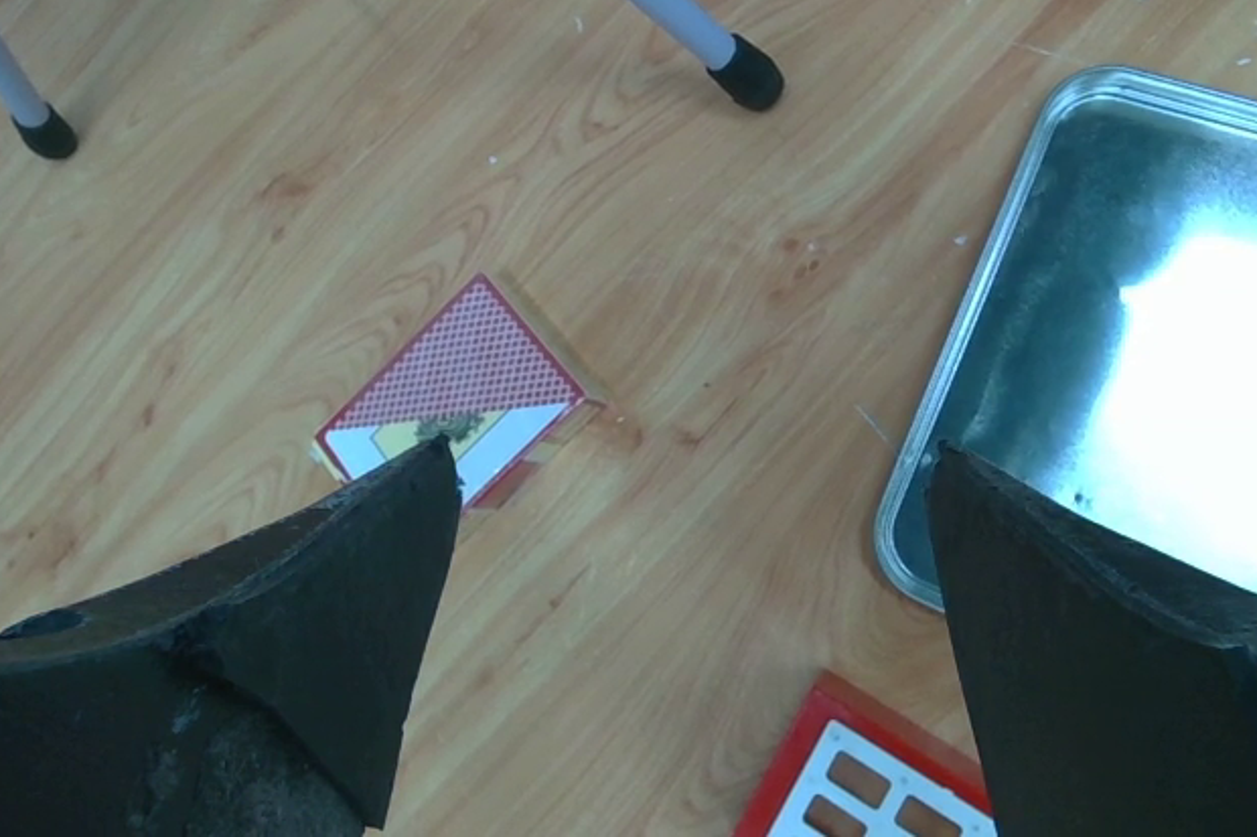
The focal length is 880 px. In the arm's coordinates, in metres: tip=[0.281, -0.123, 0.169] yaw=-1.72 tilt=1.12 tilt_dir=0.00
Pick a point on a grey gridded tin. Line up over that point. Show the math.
Grey gridded tin: at (1241, 365)
Where the gripper would land: (823, 505)
Error right in the picture ≈ 0.131 m
Error up in the picture ≈ 0.042 m
Picture right, in the arm's axes = (cos(yaw), sin(yaw)) = (cos(-1.72), sin(-1.72)) = (-0.149, -0.989)
Picture up, in the arm's axes = (-sin(yaw), cos(yaw)) = (0.989, -0.149)
Move = error right · picture right + error up · picture up = 0.131 · (-0.149, -0.989) + 0.042 · (0.989, -0.149) = (0.022, -0.136) m
New position = tip + move = (0.281, -0.123) + (0.022, -0.136) = (0.303, -0.259) m
Distance to move = √(0.022² + (-0.136)²) = 0.138 m
Lined up before the move (within 0.02 m)? 0.138 ≥ 0.02, so no
